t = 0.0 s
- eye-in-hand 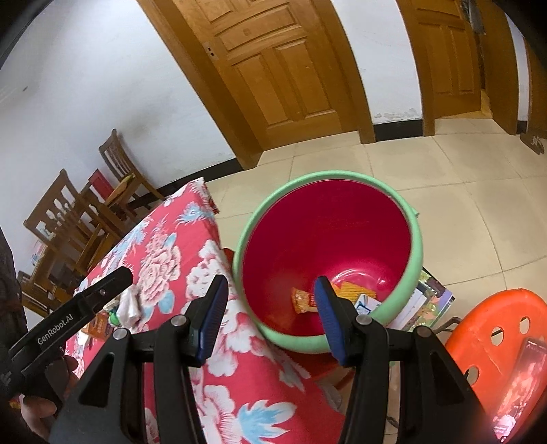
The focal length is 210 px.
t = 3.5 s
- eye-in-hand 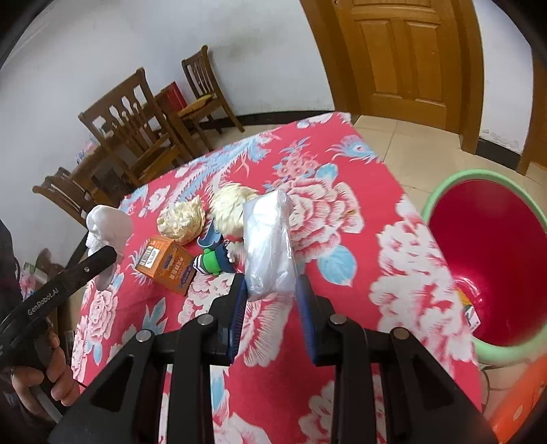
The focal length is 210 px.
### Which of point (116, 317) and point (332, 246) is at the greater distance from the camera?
Point (116, 317).

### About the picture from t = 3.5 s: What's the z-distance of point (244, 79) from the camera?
1.42 metres.

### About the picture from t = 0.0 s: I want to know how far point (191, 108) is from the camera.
1.23 metres.

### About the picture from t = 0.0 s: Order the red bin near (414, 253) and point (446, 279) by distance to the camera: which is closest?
The red bin near (414, 253).

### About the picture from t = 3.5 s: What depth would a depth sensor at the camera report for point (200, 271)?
0.21 metres.

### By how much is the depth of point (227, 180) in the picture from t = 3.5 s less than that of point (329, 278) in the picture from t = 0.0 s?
0.13 metres.

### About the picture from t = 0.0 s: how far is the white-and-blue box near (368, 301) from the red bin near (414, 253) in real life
0.21 metres.

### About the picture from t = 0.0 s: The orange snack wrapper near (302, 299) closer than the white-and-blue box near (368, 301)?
Nope.

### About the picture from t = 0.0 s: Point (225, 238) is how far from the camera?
1.19 metres.

